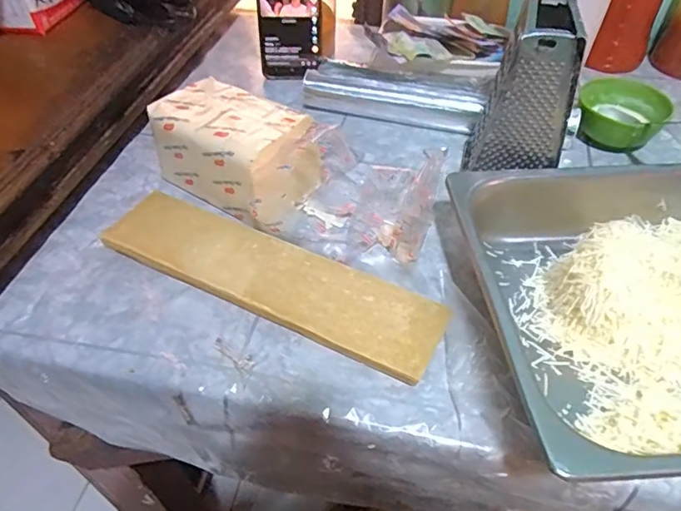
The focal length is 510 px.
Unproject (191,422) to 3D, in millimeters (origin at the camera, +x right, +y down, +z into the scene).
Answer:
(-111, 125, 384)

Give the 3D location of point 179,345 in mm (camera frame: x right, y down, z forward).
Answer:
(-122, 68, 388)

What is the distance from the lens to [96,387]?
38.0 cm

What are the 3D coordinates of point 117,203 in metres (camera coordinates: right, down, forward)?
(-0.214, -0.050, 0.493)

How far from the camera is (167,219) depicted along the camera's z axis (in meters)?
0.453

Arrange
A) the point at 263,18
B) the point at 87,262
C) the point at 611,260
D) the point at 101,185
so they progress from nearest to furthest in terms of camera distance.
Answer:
1. the point at 611,260
2. the point at 87,262
3. the point at 101,185
4. the point at 263,18

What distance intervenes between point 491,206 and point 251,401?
0.827ft

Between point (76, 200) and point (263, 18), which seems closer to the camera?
point (76, 200)

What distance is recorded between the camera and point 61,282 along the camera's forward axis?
42.4 centimetres

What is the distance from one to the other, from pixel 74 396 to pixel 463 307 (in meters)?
0.305

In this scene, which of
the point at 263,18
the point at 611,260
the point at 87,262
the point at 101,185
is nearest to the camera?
the point at 611,260

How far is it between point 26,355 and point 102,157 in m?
0.220

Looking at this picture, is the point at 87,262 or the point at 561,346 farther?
the point at 87,262

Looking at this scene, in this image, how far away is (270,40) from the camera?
62.0cm

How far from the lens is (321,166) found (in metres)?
0.511

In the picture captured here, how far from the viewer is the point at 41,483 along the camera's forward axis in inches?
42.24

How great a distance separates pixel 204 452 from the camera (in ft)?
1.299

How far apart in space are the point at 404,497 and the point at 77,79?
48.0cm

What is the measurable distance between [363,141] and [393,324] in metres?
0.251

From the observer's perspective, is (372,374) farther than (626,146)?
No

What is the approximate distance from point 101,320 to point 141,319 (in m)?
0.030

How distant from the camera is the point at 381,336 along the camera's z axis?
0.375 m

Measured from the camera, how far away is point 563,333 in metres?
0.385
